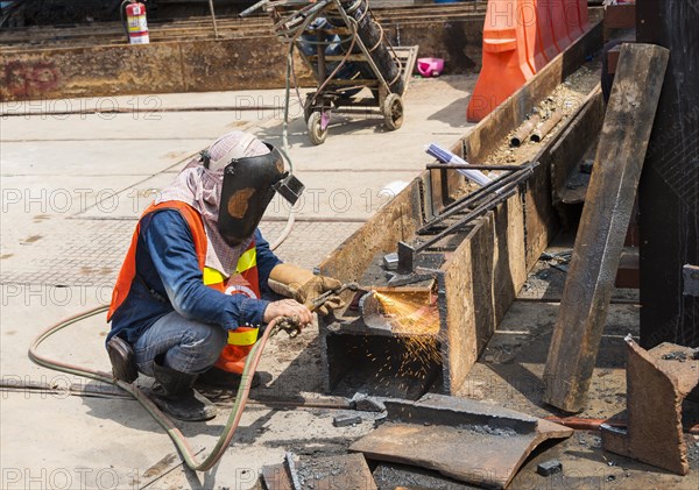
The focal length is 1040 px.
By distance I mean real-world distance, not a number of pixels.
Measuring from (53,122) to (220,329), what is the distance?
9.12m

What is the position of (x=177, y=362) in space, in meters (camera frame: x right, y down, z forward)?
(-0.79, 0.54, 4.80)

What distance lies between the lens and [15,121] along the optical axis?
43.8ft

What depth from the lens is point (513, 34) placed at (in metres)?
10.8

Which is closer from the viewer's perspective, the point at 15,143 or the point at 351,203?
the point at 351,203

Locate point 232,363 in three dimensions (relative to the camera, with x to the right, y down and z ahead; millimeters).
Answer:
(-590, 599, 5266)

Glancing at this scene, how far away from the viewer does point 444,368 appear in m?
4.80

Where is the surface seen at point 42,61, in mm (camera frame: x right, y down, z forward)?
(-4289, -2572, 14602)

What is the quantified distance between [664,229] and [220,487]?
7.45ft

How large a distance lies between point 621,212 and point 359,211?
12.5 feet

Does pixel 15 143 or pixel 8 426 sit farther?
pixel 15 143

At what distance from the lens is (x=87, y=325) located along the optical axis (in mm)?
6305

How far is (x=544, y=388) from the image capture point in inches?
190

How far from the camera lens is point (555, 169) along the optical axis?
7.34 m

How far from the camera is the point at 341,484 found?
4059 mm

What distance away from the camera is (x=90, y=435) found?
16.1 ft

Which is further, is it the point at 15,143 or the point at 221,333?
the point at 15,143

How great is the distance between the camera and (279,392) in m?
5.19

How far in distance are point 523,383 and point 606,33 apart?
474cm

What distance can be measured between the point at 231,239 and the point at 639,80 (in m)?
2.00

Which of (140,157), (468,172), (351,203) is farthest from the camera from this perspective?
(140,157)

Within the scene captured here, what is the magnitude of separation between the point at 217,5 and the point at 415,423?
51.7ft

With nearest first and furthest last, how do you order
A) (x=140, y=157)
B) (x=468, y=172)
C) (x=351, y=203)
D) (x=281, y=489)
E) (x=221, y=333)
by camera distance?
(x=281, y=489)
(x=221, y=333)
(x=468, y=172)
(x=351, y=203)
(x=140, y=157)
